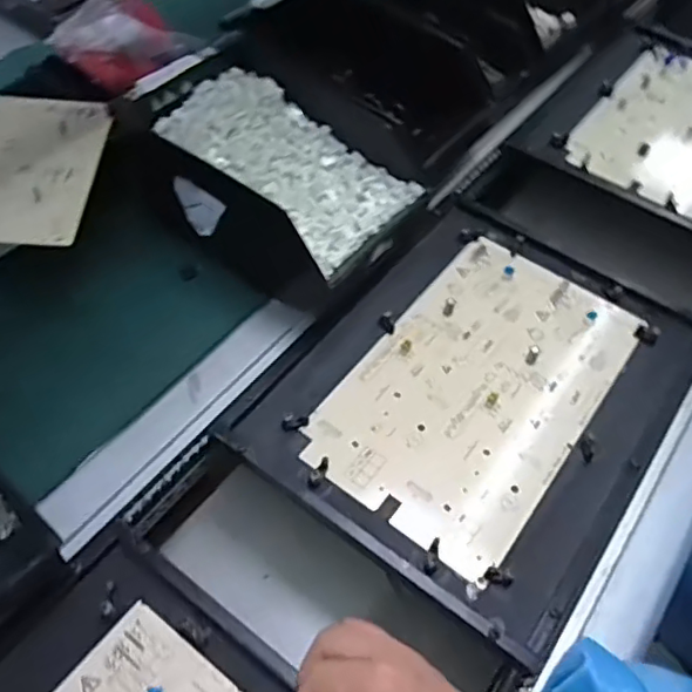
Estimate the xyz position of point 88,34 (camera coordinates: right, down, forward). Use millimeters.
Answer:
(-234, -283, 613)

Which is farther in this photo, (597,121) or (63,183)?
(597,121)

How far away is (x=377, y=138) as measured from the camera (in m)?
0.571

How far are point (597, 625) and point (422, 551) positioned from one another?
118 mm

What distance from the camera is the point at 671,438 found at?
0.518m

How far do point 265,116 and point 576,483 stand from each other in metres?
0.397

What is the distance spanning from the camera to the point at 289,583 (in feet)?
1.796

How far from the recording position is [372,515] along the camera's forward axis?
47.3cm

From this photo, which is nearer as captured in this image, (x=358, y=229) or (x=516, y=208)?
(x=358, y=229)

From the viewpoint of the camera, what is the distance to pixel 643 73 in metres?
0.801

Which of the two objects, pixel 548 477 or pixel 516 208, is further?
pixel 516 208

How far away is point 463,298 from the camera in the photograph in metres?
0.594

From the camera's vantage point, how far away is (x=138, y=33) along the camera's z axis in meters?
0.607

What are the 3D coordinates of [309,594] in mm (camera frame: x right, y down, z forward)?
(-30, 201, 546)

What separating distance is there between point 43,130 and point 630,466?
52.4 cm

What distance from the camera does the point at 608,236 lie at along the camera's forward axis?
0.705m

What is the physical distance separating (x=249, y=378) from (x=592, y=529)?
27.2cm

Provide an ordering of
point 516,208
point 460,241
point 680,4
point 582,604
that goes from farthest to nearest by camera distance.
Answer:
1. point 680,4
2. point 516,208
3. point 460,241
4. point 582,604

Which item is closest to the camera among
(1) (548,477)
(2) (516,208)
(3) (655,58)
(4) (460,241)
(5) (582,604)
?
(5) (582,604)

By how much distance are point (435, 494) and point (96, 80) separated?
46.6cm

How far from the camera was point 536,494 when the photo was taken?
49.1cm

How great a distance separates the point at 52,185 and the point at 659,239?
564mm

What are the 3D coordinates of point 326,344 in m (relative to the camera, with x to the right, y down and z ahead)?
(-0.016, -0.001, 0.548)
